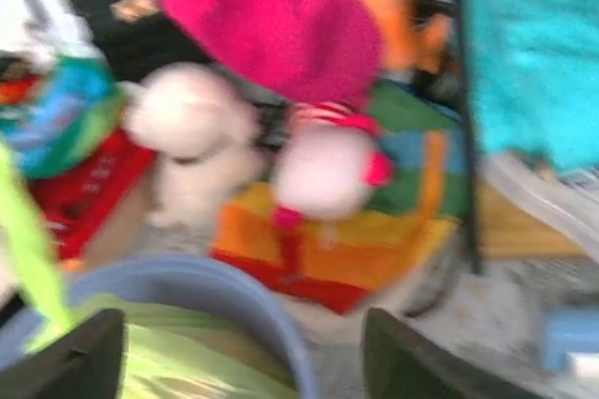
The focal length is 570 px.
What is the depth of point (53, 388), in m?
0.096
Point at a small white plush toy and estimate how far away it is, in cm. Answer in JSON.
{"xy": [186, 114], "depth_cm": 62.8}
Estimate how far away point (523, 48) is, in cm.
37.3
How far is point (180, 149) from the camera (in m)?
0.664
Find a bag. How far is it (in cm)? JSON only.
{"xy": [138, 38], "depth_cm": 63.7}
